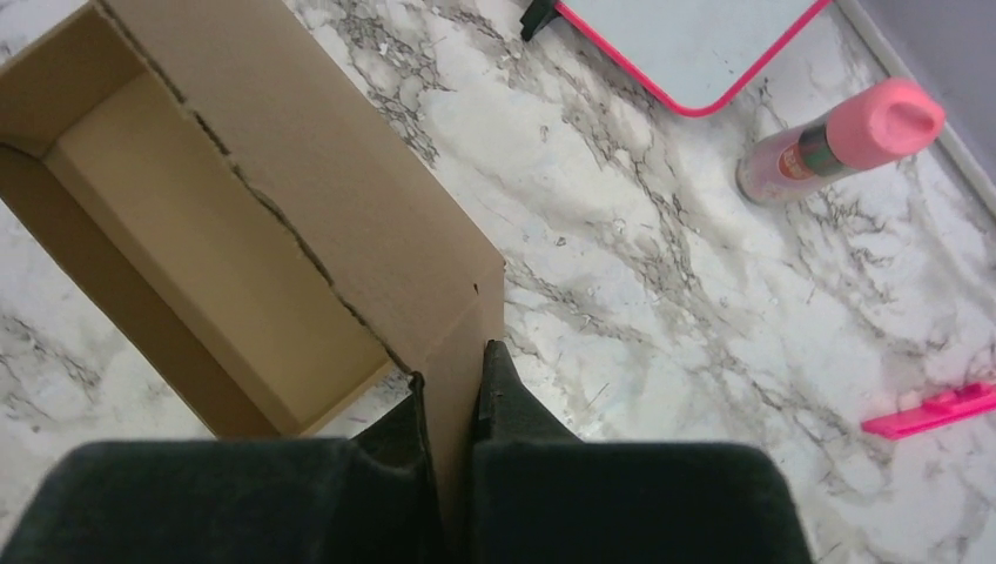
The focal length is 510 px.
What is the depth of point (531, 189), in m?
0.36
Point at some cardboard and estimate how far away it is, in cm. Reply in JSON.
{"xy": [219, 188], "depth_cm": 33.9}
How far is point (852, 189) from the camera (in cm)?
39.2
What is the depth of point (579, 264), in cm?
36.5
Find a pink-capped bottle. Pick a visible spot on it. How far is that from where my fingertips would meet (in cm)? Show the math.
Where the fingertips would meet: pixel (483, 350), depth ≈ 14.9 cm
Pink-capped bottle: pixel (880, 128), depth ≈ 26.0 cm
Ahead = object depth - fingertip depth = 26.0 - 14.9 = 11.1 cm
Right of the fingertips ≈ 20.1 cm
Down from the fingertips ≈ -10.0 cm
Straight-line distance = √(ahead² + right² + down²) = √(11.1² + 20.1² + (-10.0)²) = 25.0 cm
